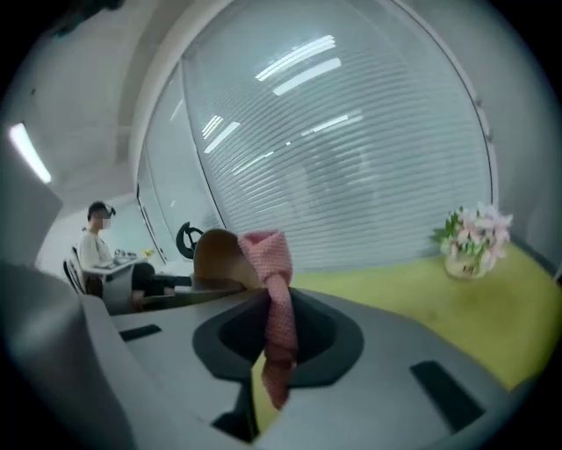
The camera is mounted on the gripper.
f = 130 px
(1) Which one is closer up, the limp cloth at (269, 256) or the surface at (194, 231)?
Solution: It looks like the limp cloth at (269, 256) is nearer.
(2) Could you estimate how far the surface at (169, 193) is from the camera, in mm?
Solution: 912 mm or so.
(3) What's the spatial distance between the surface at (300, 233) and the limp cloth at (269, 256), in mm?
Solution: It's about 390 mm.
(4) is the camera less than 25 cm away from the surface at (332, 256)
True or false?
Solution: False.
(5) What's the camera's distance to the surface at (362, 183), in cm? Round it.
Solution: Its depth is about 33 cm.
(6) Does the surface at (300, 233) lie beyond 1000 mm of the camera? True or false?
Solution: False.
